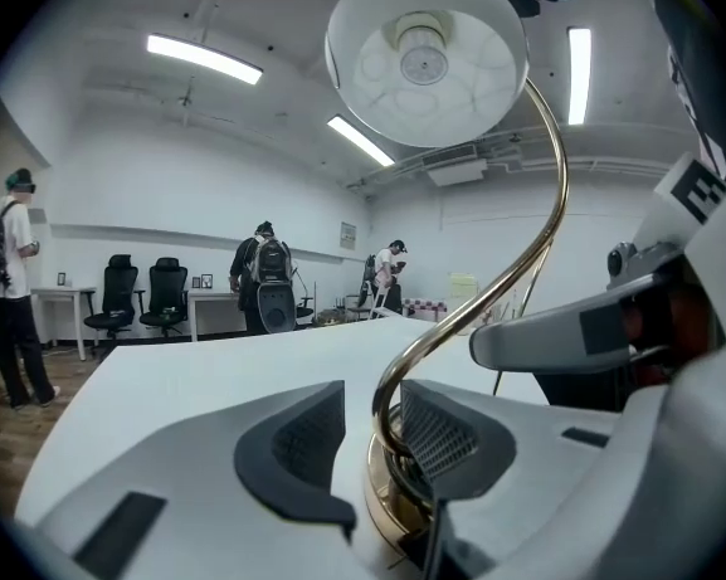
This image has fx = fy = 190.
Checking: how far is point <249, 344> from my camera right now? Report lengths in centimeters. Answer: approximately 39.5 cm
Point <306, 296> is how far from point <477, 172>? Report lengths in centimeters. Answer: approximately 356.9 cm
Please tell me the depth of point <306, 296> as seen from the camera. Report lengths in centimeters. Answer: approximately 338.8 cm
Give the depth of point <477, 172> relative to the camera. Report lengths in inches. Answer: approximately 96.4 in
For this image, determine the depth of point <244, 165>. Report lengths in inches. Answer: approximately 91.5 in
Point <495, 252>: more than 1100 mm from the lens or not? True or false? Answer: true
